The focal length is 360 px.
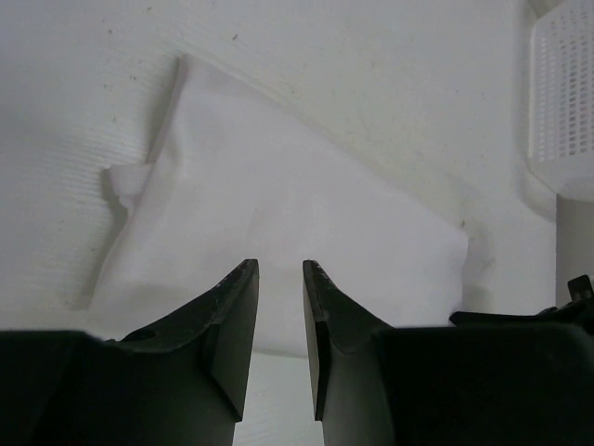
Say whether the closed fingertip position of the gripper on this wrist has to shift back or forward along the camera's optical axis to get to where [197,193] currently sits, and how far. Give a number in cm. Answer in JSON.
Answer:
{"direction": "forward", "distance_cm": 6.6}

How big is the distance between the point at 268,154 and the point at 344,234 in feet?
0.308

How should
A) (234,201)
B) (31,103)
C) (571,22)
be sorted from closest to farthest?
(31,103) < (234,201) < (571,22)

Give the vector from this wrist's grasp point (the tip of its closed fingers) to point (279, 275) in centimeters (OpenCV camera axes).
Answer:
(-0.2, 1.6, 10.3)

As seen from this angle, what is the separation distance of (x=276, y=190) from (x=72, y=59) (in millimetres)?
136

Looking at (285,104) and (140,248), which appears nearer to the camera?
(140,248)

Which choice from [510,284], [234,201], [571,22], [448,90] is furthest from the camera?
[571,22]

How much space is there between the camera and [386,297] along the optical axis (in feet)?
1.083

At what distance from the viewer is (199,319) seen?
0.085 meters

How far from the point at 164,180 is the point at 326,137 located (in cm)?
13.7

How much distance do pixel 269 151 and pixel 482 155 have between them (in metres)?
0.347

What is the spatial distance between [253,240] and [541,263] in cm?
58.2

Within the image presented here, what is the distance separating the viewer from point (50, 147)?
16.9 centimetres

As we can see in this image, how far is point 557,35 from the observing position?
0.573 metres

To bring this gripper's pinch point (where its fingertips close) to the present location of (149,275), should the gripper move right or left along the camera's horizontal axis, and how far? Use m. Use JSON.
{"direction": "left", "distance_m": 0.072}

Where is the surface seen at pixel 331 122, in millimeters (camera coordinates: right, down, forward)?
(34, -85, 291)

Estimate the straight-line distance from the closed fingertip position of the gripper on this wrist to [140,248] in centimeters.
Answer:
8.8

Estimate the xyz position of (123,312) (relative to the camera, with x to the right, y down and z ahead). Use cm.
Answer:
(-8.7, 4.4, 18.8)

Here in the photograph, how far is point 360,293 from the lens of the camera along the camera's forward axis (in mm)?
307

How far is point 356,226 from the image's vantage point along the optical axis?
306 millimetres

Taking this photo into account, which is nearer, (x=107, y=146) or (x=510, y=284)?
(x=107, y=146)

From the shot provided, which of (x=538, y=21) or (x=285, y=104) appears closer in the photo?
(x=285, y=104)

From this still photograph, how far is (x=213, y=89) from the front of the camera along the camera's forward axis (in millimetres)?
223

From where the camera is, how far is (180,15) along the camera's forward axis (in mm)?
212

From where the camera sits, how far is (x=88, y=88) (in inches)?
7.10

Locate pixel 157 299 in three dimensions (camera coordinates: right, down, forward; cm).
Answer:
(-7.3, 3.9, 19.9)

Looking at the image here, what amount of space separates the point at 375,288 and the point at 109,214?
22.4 centimetres
